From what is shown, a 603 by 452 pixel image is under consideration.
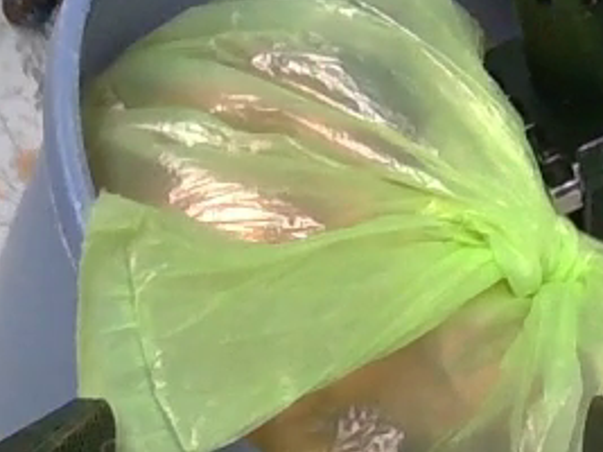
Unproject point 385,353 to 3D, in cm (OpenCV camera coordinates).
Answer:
(1.9, 2.9, 20.0)

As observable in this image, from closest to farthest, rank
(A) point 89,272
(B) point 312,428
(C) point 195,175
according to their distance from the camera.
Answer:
1. (A) point 89,272
2. (B) point 312,428
3. (C) point 195,175

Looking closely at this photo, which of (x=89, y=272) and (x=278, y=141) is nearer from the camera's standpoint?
(x=89, y=272)

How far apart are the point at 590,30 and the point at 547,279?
0.073 m

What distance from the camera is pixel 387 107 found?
9.92 inches

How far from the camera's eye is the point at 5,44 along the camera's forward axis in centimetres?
56.4

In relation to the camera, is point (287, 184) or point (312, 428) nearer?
point (312, 428)

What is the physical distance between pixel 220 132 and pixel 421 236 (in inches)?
2.45

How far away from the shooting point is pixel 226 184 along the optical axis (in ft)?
0.770

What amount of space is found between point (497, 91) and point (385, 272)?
82 mm

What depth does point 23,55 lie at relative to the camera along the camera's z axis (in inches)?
22.28

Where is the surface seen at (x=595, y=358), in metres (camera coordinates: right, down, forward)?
(0.079, 0.036, 0.232)

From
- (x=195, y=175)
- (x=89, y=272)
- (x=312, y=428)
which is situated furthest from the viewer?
(x=195, y=175)

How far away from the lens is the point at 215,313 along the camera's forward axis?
0.187m

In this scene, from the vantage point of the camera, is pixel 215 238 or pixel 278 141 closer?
pixel 215 238

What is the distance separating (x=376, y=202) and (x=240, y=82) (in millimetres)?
53

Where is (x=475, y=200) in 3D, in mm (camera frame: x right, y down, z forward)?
(48, -7, 240)

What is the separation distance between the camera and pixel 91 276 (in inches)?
7.23

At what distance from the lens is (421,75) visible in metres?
0.256

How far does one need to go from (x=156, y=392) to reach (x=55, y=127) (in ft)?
0.205

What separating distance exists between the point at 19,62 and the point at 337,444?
423 millimetres

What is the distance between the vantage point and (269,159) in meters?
0.239

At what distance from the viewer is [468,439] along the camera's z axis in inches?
8.54
